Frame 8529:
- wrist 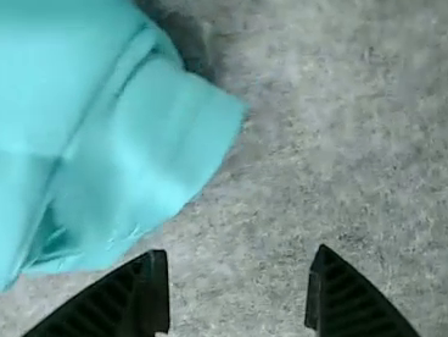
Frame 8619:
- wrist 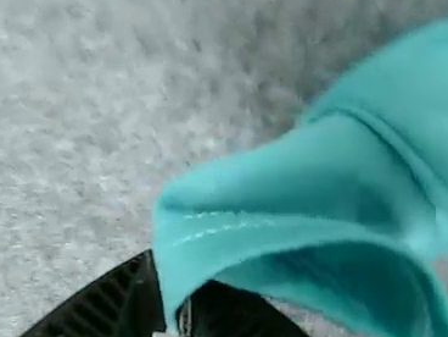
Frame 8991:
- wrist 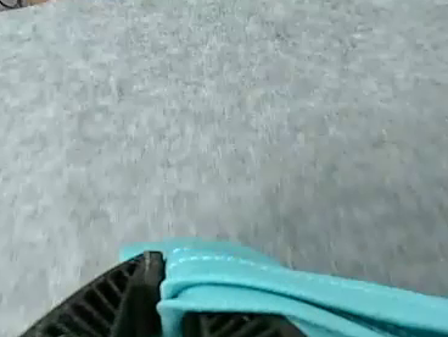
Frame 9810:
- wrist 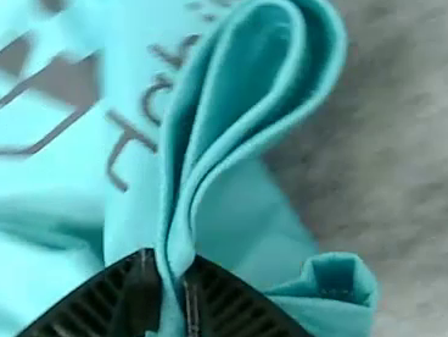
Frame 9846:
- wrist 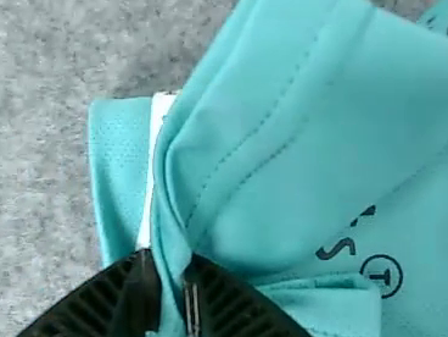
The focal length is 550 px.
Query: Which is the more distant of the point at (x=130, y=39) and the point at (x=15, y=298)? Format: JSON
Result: {"result": "point at (x=15, y=298)"}
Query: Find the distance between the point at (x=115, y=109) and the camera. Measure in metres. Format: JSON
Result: {"result_m": 0.143}
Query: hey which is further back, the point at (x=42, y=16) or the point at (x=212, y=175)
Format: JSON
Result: {"result": "point at (x=42, y=16)"}
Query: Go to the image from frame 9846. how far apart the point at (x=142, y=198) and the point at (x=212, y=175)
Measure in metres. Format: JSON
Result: {"result_m": 0.025}
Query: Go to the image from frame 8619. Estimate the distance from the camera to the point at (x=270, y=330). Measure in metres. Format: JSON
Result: {"result_m": 0.105}
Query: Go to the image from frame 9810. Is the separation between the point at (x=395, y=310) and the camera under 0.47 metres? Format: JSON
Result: {"result": true}
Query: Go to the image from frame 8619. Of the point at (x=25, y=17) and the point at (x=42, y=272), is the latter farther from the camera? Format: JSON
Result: {"result": true}
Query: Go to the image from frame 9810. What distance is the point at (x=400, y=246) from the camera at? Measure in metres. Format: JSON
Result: {"result_m": 0.242}
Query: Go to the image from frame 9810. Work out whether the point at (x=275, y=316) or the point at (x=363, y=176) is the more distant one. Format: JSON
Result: {"result": "point at (x=363, y=176)"}
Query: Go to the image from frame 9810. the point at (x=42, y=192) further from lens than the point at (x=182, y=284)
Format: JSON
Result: {"result": true}
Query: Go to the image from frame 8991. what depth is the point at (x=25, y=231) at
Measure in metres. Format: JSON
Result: {"result_m": 0.380}
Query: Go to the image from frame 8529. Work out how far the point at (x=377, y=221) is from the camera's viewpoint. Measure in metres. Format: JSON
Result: {"result_m": 0.211}
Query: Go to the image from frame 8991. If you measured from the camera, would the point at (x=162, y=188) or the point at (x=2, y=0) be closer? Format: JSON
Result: {"result": "point at (x=162, y=188)"}
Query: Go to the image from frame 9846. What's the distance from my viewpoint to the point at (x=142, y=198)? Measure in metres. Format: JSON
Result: {"result_m": 0.148}
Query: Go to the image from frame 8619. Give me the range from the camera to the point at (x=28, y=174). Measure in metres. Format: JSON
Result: {"result_m": 0.168}
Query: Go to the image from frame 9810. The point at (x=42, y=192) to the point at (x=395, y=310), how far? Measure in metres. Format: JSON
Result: {"result_m": 0.161}
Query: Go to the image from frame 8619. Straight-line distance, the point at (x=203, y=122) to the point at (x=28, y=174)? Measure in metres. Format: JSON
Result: {"result_m": 0.057}
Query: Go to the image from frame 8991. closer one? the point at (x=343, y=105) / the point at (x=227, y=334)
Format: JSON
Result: {"result": "point at (x=227, y=334)"}
